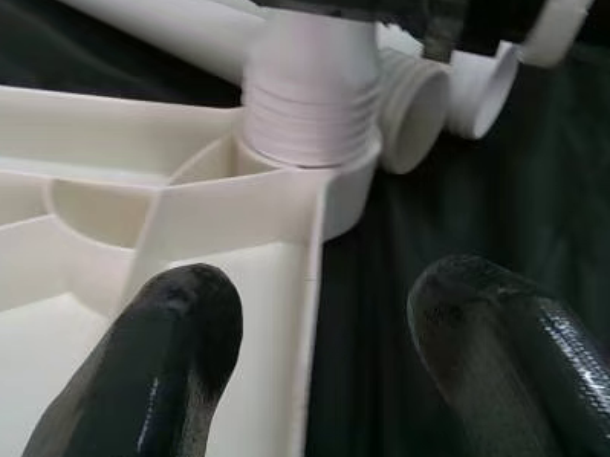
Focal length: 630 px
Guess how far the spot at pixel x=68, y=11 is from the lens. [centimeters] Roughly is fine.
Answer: roughly 43 centimeters
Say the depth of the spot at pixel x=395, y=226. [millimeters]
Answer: roughly 271 millimeters
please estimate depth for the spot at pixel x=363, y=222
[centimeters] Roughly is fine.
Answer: roughly 27 centimeters
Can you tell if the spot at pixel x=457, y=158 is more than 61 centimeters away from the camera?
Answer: no
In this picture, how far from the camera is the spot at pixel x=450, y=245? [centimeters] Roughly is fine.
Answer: roughly 26 centimeters
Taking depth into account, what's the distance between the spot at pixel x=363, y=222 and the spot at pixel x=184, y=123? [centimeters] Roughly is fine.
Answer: roughly 9 centimeters
